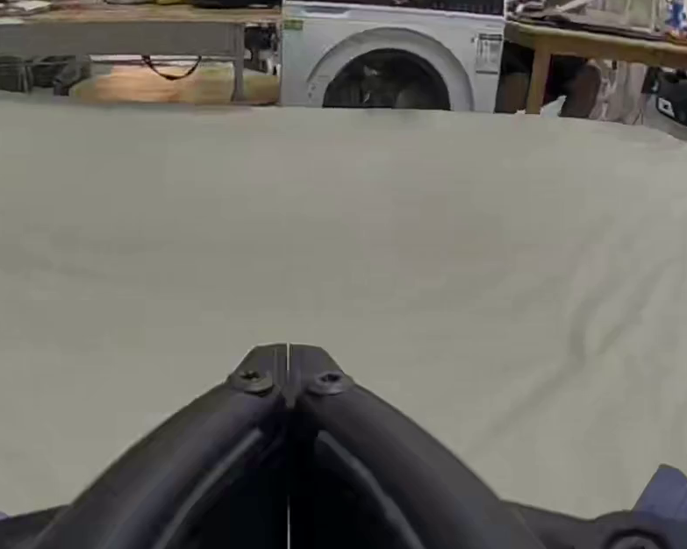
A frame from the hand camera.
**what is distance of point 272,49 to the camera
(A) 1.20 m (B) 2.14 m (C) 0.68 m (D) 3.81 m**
A

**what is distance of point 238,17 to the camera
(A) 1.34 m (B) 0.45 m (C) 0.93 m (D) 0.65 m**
C

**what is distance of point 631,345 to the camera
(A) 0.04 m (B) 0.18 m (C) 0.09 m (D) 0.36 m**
D

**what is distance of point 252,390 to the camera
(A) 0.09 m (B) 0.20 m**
A

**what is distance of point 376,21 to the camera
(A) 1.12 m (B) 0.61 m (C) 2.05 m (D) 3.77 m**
A

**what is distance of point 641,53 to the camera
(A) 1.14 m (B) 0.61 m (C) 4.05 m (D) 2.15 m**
A

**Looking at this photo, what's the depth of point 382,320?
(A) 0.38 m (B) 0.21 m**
A

